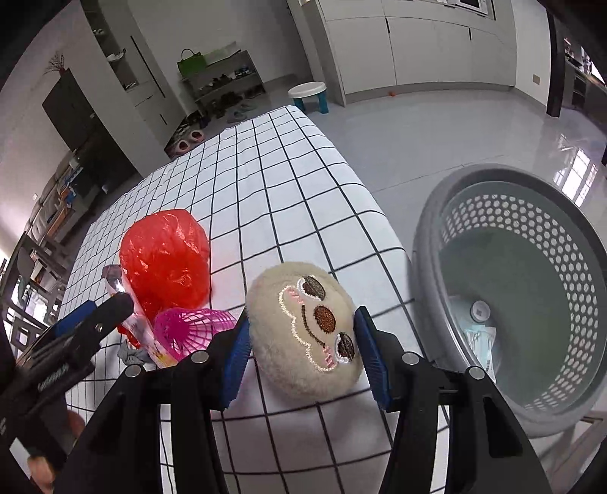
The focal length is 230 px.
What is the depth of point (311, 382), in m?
0.088
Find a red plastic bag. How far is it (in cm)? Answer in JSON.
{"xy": [165, 249], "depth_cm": 16.7}
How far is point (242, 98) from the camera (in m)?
2.208
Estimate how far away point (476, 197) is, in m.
0.200
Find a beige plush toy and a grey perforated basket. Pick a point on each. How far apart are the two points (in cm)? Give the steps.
Beige plush toy: at (300, 312), depth ≈ 9.8 cm
Grey perforated basket: at (498, 237), depth ≈ 23.4 cm
Difference in the image plane ≈ 26.9 cm
Depth difference = 23.4 - 9.8 = 13.6 cm
Total distance = √(difference in the image plane² + depth difference²) = √(26.9² + 13.6²) = 30.1 cm
